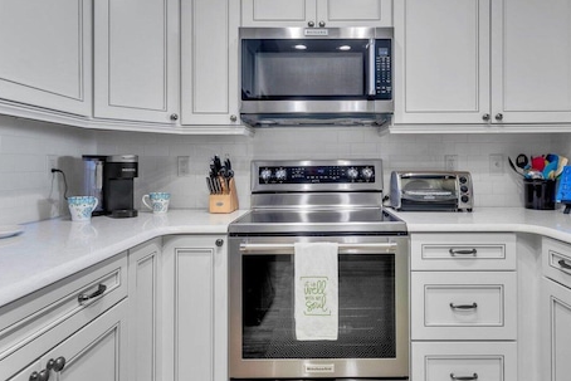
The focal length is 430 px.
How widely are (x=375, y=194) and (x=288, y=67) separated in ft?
2.69

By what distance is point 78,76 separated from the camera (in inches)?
69.8

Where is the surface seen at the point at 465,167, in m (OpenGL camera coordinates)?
(1.03, 0.13, -2.36)

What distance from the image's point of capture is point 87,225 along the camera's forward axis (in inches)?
72.9

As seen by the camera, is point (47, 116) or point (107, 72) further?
point (107, 72)

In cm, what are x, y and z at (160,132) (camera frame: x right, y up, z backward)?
(-64, 30, -227)

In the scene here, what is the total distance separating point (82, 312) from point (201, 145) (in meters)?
1.39

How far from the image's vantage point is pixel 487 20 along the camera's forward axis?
2030mm

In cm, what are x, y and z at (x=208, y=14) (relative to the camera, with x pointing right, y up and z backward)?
(-38, 87, -214)

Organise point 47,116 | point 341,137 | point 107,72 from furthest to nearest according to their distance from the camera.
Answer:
point 341,137 → point 107,72 → point 47,116

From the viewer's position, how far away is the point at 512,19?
6.65 feet

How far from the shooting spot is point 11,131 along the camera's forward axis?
1823mm

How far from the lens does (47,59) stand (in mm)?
1568

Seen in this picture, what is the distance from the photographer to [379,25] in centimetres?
207

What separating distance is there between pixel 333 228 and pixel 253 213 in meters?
0.60

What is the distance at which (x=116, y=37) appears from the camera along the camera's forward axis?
1.94 metres

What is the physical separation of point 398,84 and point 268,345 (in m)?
1.36

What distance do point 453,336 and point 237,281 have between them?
95 cm

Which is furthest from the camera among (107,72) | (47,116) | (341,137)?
(341,137)

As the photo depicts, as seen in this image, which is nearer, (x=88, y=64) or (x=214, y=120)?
(x=88, y=64)

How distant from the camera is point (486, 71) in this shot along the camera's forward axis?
6.70ft

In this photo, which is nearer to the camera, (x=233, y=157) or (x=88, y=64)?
(x=88, y=64)

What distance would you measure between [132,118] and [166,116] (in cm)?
18
